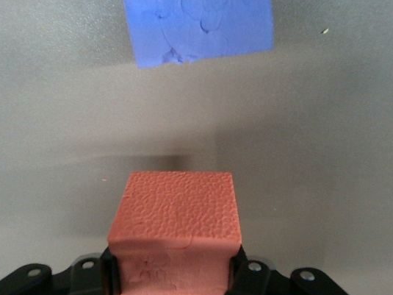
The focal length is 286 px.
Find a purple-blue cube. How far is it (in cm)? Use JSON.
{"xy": [195, 10], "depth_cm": 11.7}
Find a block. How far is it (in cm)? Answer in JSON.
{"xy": [173, 247], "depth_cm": 12.0}
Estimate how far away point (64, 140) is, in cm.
19.9
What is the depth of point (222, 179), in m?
0.162
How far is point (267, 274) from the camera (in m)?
0.110
